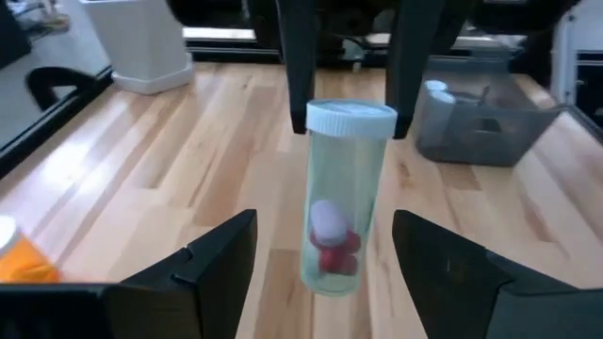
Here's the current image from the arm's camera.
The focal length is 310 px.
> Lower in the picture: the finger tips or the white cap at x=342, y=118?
the finger tips
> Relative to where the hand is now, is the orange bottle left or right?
left
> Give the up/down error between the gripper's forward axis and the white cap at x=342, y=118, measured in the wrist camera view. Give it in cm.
4.0 up
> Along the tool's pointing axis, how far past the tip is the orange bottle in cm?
9.2
